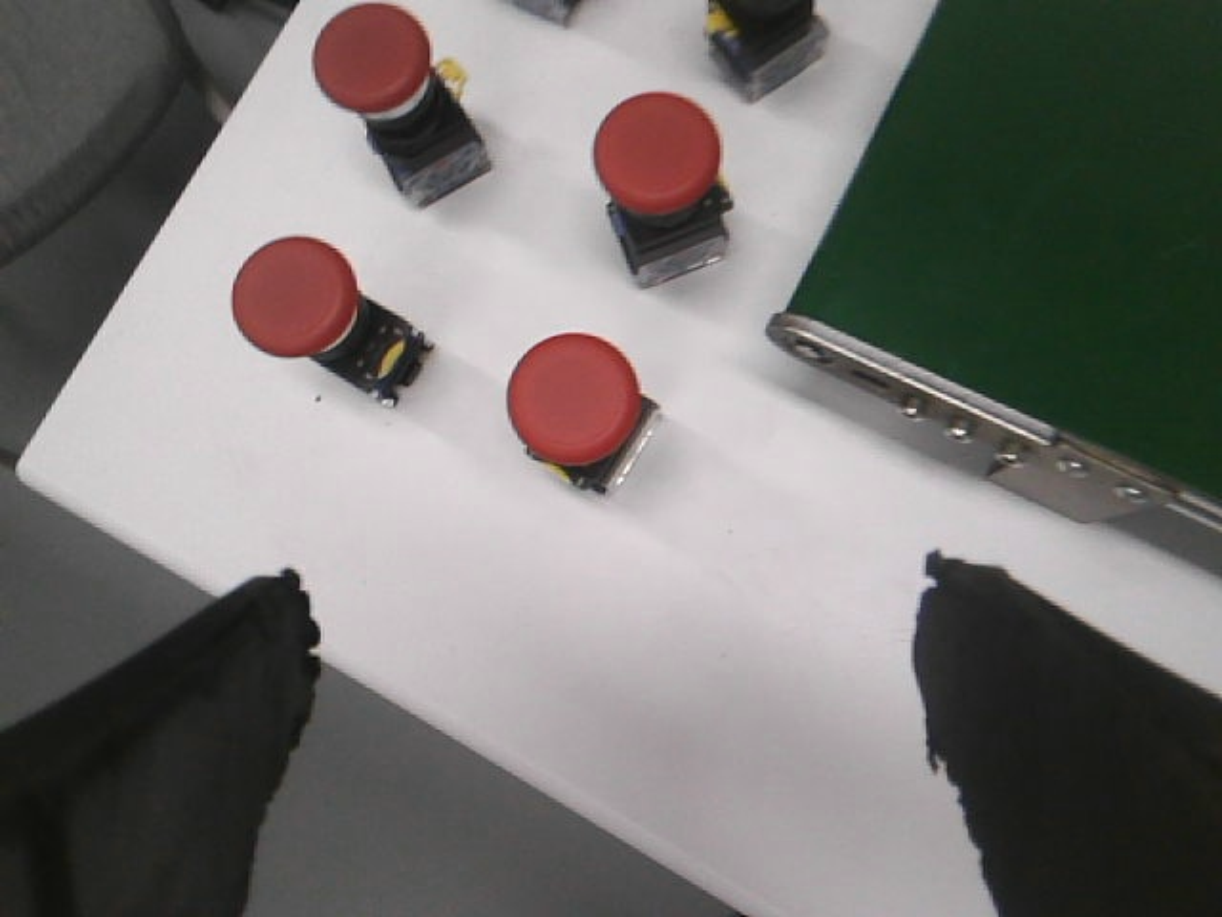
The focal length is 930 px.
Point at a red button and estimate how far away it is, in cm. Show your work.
Position in the image: (575, 390)
Endpoints: (544, 340), (603, 458)
Apparent size = √((603 - 544)² + (458 - 340)²) = 132 px
Real size ≈ 3.8 cm
Depth = focal length × real size / apparent size = 930 × 3.8 / 132 = 26.8 cm
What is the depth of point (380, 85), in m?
0.290
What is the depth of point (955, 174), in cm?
27.0
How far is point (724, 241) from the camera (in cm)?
32.7
